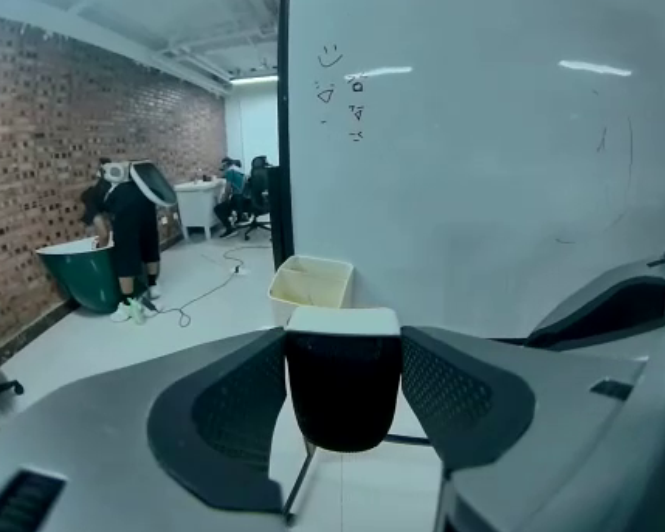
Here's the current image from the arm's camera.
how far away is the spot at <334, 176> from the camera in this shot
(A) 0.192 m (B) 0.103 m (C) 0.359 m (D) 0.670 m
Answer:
C
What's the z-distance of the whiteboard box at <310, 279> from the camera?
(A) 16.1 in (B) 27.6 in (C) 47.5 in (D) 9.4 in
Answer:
A
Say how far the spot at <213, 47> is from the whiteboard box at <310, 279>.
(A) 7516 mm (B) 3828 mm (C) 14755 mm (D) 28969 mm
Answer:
B
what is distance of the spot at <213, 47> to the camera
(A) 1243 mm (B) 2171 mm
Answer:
B
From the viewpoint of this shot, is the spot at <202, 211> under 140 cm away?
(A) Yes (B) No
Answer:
B
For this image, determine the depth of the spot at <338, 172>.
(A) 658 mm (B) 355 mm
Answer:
B
